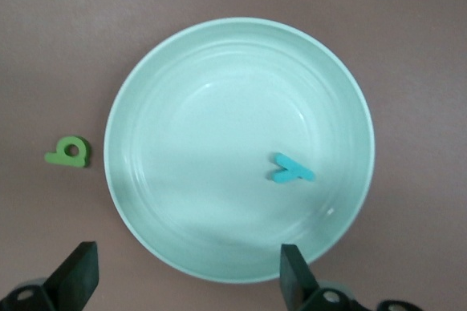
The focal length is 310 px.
The green plate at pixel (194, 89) sits 24 centimetres from the camera.
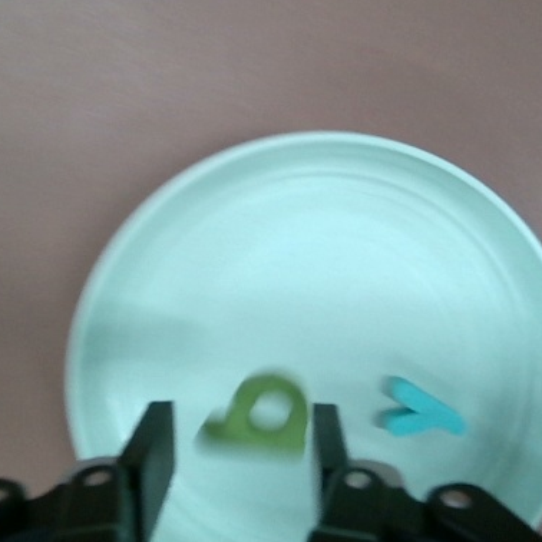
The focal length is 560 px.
The plate at pixel (321, 247) sits 23 centimetres from the camera.
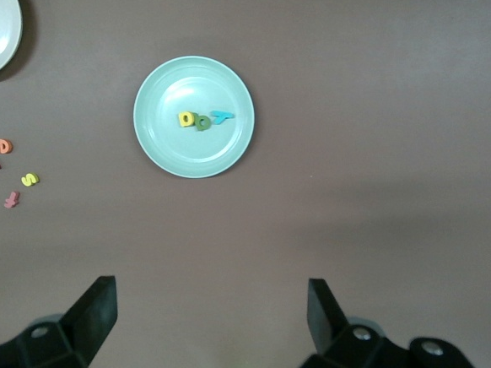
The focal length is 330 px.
The green plate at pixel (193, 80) sits 55 centimetres from the camera.
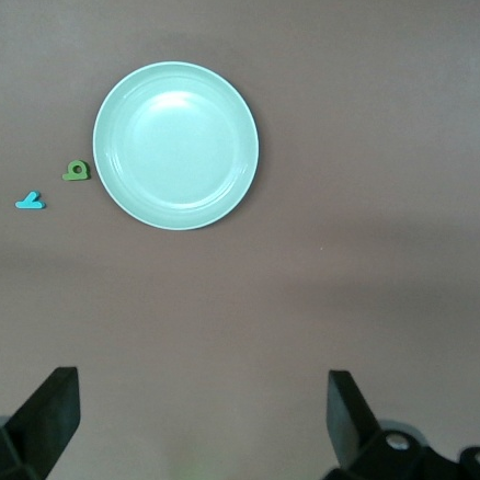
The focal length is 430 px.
The green plate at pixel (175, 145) sits 53 centimetres from the camera.
